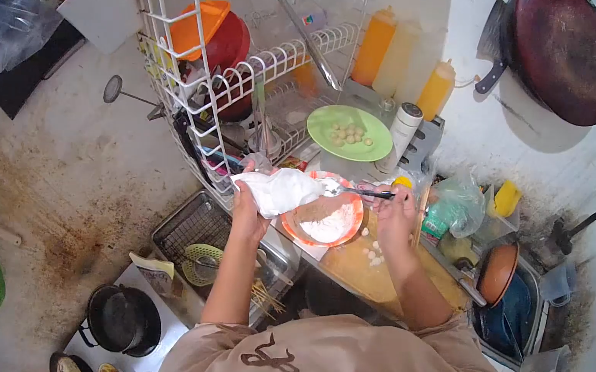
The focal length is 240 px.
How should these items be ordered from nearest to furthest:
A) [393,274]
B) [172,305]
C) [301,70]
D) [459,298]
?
[393,274]
[459,298]
[172,305]
[301,70]

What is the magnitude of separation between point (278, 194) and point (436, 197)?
452 millimetres

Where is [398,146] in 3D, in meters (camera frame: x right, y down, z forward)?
(0.263, -0.106, 0.572)

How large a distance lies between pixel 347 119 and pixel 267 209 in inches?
12.60

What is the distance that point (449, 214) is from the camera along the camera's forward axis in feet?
1.702

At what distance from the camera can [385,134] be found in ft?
1.712

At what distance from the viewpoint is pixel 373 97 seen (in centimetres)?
60.2

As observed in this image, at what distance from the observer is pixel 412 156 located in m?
0.639

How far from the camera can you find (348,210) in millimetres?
551

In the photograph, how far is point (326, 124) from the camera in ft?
1.796

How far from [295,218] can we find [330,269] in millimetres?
145

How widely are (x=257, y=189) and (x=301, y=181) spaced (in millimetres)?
79

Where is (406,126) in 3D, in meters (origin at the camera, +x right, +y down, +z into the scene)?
(0.263, -0.146, 0.520)

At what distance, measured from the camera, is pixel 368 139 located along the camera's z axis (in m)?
0.519

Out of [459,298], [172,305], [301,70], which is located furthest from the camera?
[301,70]

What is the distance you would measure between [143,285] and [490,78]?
108.7 centimetres

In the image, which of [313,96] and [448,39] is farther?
[313,96]

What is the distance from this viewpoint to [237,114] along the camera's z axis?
0.552 m

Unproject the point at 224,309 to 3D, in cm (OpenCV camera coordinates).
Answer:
(-12.9, 21.2, 35.5)

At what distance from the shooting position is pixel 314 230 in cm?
54.2

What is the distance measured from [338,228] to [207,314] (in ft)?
1.129

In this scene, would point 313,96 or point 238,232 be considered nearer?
point 238,232
